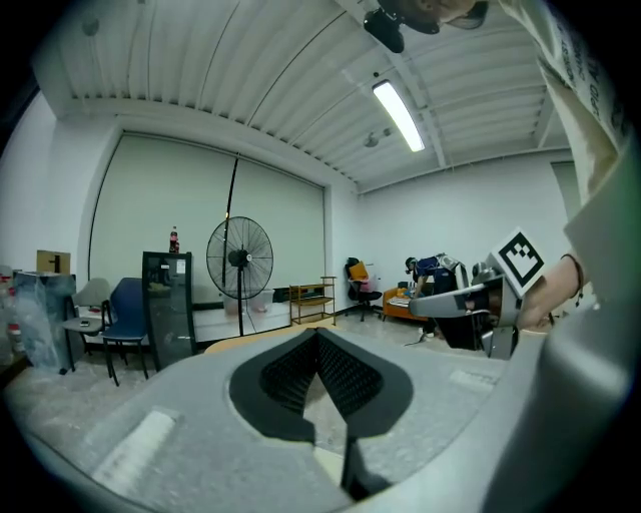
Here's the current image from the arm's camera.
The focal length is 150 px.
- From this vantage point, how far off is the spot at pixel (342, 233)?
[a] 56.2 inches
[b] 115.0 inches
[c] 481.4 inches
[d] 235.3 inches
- [b]
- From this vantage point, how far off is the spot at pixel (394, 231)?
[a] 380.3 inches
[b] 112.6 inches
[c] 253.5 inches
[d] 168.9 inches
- [b]
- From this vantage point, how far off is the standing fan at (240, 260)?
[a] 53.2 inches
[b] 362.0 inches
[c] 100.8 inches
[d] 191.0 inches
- [a]
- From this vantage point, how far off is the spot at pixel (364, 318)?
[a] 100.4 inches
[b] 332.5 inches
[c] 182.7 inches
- [a]
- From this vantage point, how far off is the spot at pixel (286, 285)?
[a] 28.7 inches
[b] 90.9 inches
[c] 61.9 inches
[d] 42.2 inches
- [b]
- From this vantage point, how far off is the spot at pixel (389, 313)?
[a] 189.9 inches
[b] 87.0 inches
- [b]
